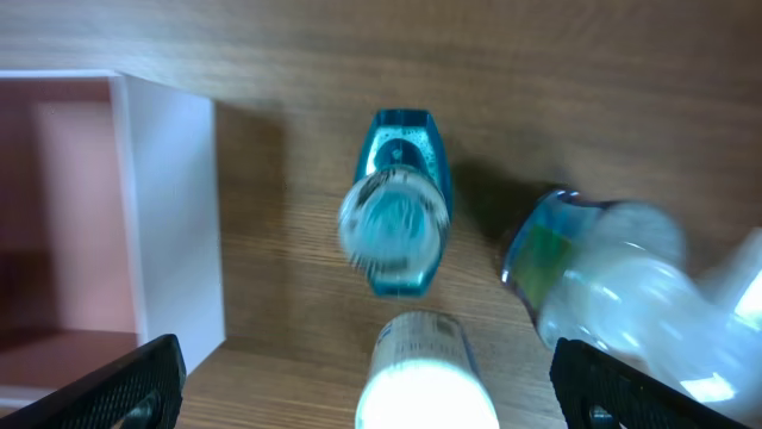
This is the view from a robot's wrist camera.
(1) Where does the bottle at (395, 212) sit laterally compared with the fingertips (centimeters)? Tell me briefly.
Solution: 0.5 cm right to line up with the bottle at (395, 212).
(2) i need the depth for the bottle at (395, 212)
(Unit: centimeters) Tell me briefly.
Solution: Maybe 10.9 cm.
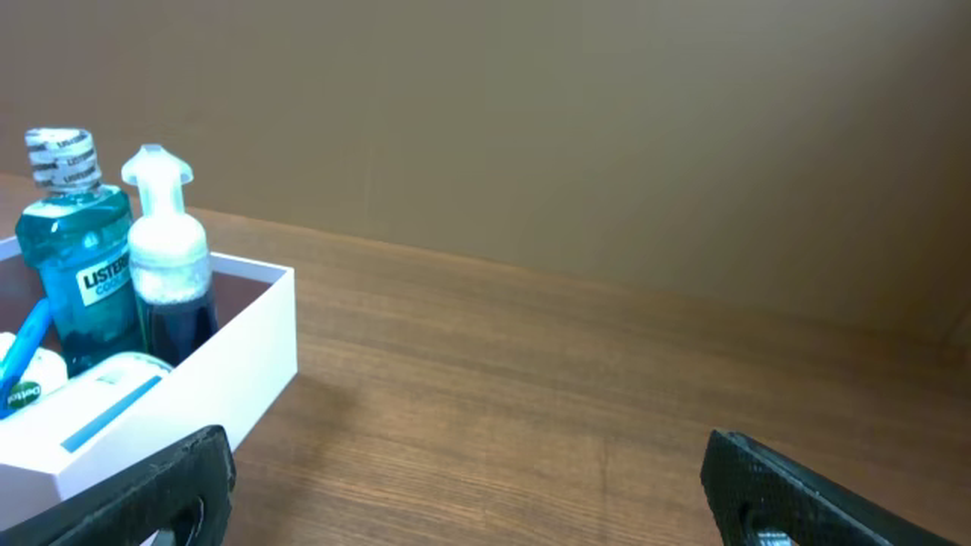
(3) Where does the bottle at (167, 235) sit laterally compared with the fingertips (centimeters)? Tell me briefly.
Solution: 19.1 cm left to line up with the bottle at (167, 235).
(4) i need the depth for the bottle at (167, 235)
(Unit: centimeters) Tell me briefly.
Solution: Maybe 29.6 cm.
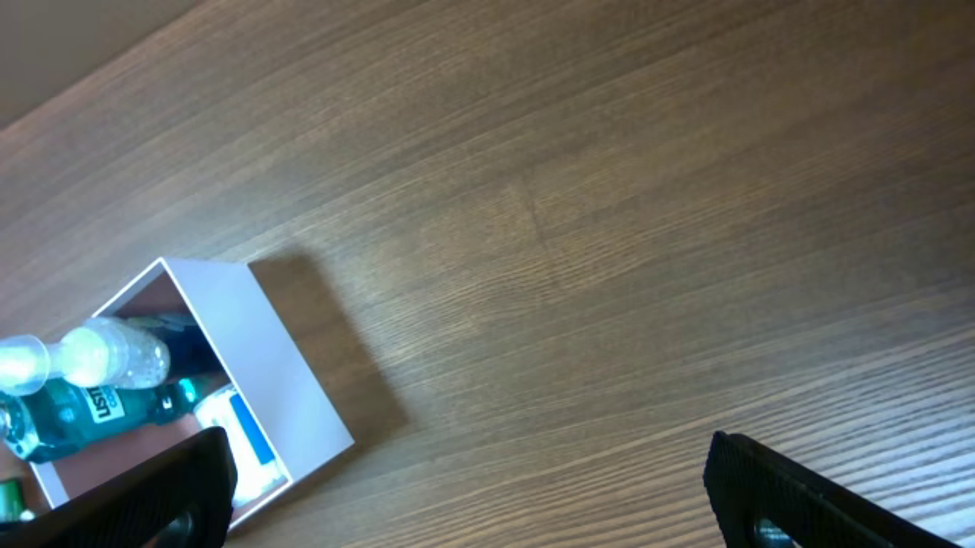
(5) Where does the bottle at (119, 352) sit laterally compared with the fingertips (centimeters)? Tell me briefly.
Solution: 25.5 cm left to line up with the bottle at (119, 352).
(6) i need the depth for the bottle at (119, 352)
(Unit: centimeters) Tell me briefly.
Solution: Maybe 34.1 cm.
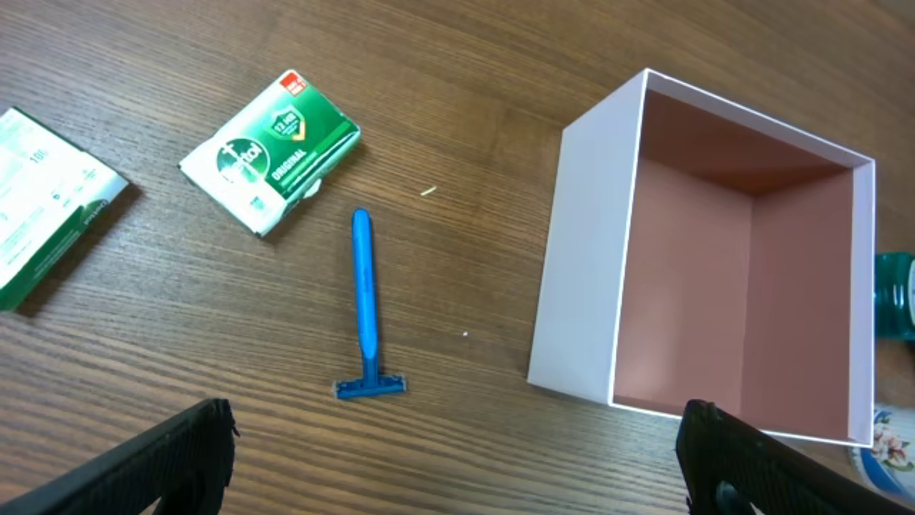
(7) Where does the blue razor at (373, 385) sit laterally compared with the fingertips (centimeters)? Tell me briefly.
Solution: 5.0 cm left to line up with the blue razor at (373, 385).
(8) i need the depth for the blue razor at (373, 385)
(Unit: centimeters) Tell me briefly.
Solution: Maybe 27.6 cm.
